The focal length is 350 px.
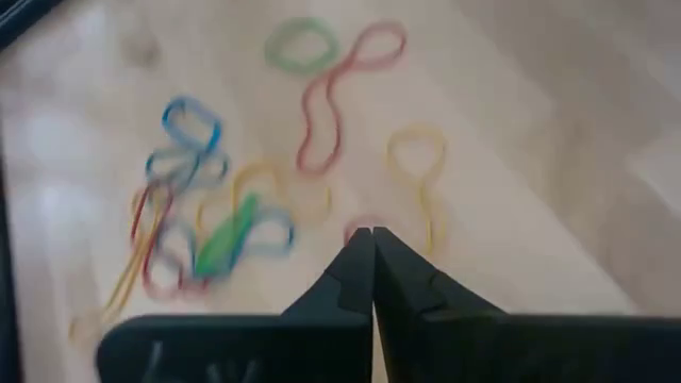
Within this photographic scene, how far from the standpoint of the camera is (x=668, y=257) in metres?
0.178

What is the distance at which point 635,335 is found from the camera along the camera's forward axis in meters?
0.034

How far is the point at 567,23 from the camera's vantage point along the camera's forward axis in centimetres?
22.9

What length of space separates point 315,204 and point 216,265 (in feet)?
0.296

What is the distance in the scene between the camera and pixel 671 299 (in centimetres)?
17.3

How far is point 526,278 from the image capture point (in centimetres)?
19.6

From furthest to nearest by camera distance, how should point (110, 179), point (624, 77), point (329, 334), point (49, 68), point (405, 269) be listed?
point (49, 68) → point (110, 179) → point (624, 77) → point (405, 269) → point (329, 334)

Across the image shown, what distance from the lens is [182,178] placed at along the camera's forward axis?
0.298 metres

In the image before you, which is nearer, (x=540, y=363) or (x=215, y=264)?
(x=540, y=363)

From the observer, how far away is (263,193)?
0.880 ft

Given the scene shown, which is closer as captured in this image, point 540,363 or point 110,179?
point 540,363

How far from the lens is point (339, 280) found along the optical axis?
70mm

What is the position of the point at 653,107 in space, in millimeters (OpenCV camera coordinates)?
(184, -48, 199)

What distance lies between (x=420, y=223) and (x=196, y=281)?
17.5 cm

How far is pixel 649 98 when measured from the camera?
7.93 inches

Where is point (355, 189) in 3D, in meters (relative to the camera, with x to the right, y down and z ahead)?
(0.012, 0.000, 0.245)

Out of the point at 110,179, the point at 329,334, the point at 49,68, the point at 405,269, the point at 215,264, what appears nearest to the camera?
the point at 329,334

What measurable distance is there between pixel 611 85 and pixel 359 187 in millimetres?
169

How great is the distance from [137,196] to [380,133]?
224mm

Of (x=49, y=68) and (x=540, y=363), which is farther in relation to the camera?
(x=49, y=68)

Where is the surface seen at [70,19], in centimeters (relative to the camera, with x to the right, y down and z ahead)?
(-33.8, -21.5, 43.1)

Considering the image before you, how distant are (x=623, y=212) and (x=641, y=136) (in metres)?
0.047

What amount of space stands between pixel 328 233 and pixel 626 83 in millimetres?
208
